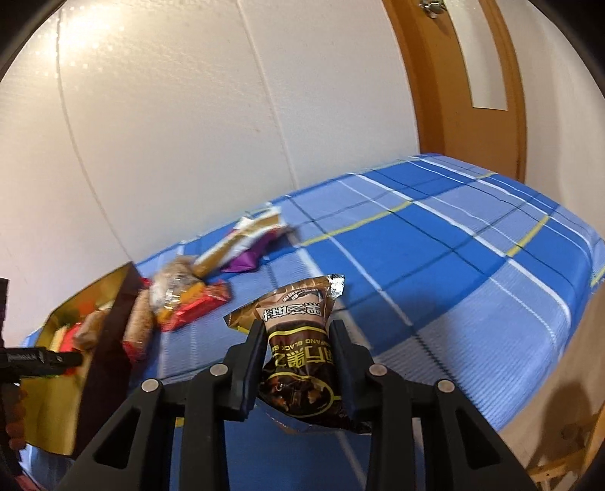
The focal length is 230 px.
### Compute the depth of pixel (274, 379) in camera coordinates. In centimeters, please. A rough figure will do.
9 cm

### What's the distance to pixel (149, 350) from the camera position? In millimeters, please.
195 mm

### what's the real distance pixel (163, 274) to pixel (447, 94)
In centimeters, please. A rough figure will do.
79 cm

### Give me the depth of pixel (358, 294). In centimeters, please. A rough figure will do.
19 cm

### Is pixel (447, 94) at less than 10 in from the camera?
Nope

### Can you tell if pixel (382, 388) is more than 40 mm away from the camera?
Yep

